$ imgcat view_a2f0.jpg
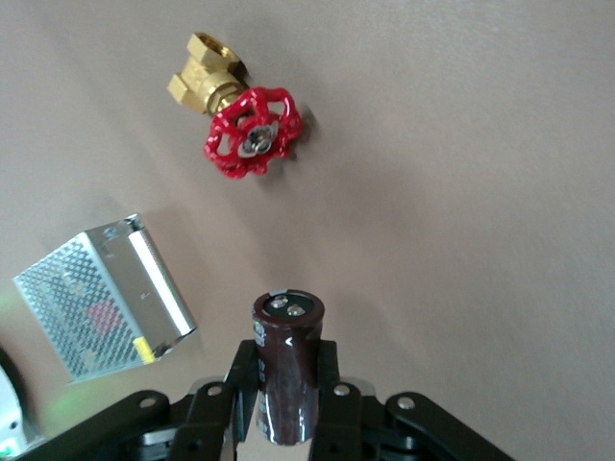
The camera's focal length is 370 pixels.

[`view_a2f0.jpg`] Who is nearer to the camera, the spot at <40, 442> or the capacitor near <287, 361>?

capacitor near <287, 361>

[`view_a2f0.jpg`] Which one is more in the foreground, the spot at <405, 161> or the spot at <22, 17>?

spot at <405, 161>

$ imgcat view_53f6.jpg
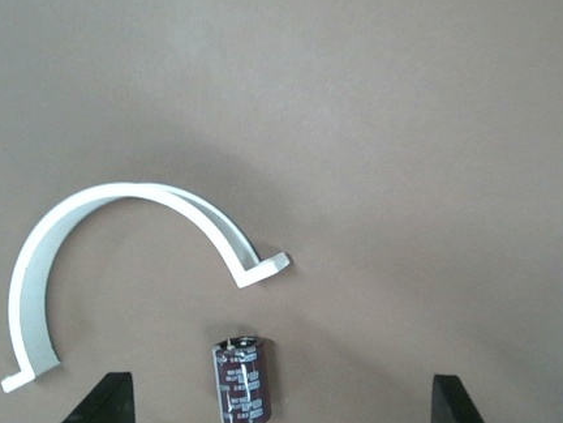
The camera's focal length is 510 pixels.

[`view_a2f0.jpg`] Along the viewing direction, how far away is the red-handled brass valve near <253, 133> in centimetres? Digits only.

17

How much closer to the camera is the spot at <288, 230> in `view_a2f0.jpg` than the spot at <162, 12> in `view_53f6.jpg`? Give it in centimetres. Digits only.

9

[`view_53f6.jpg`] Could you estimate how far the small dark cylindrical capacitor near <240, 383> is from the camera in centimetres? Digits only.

29

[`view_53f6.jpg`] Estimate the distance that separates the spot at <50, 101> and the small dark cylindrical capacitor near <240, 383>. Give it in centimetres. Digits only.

22

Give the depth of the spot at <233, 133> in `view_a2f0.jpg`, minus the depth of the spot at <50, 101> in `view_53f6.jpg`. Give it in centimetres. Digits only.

-17

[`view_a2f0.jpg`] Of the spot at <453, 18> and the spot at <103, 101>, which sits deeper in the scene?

spot at <103, 101>

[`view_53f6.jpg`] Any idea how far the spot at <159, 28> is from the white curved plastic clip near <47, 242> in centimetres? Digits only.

15

